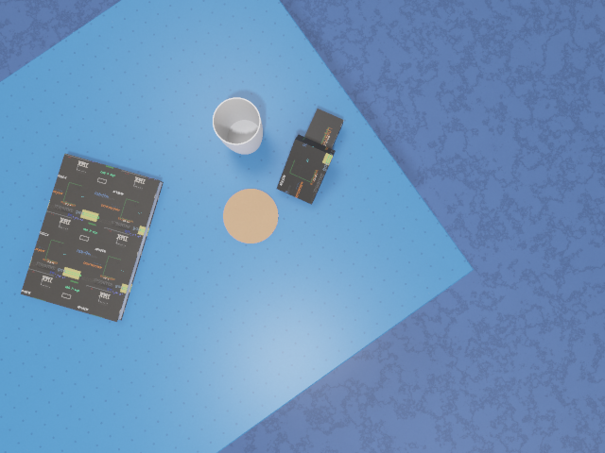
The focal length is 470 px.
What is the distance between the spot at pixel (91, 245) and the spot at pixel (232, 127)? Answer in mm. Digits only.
292
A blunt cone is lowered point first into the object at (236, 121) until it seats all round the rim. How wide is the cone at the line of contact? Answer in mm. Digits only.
65
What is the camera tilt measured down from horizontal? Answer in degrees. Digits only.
87
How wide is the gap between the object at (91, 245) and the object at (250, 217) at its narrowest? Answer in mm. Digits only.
108
